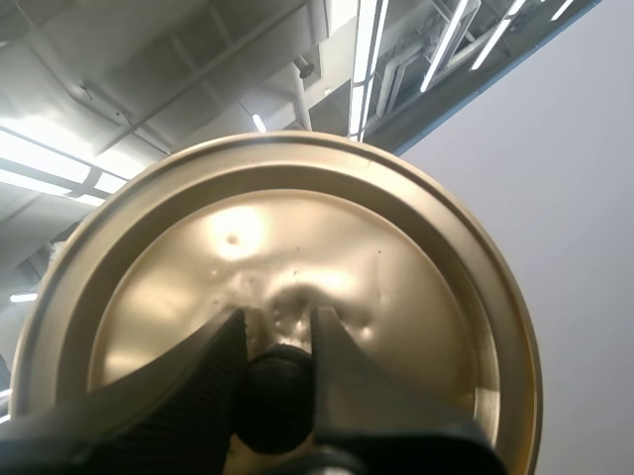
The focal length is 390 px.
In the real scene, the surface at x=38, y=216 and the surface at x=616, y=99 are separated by 2757 mm, point to point.
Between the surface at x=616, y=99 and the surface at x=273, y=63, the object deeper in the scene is the surface at x=273, y=63.
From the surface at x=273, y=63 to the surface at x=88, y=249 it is 2628 mm.
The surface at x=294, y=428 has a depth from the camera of 111 mm.
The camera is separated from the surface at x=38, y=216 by 2287 mm.
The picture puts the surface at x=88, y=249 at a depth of 138 mm.
